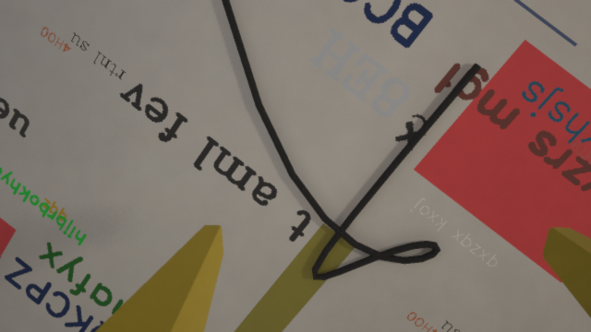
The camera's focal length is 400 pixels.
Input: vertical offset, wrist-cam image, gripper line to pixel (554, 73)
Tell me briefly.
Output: You need 3.9 centimeters up.
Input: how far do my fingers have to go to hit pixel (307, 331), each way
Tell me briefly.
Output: 2.3 centimeters left, 12.1 centimeters down and 8.4 centimeters forward to get there.
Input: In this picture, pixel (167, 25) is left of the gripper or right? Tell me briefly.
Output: Pixel (167, 25)? left.
